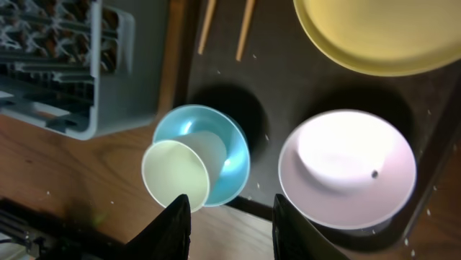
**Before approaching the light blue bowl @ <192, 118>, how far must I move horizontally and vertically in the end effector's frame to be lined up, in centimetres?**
Shift 4.7 cm to the left and 4.0 cm down.

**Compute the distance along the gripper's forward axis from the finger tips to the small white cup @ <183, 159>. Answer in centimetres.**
About 14.9 cm along the axis.

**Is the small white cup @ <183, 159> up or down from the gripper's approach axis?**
For pointing at the small white cup @ <183, 159>, the required vertical shift in the gripper's frame is down.

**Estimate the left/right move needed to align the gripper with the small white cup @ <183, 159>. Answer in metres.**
0.051 m to the left, approximately.

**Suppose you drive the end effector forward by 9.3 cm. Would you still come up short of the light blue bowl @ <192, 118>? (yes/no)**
Yes

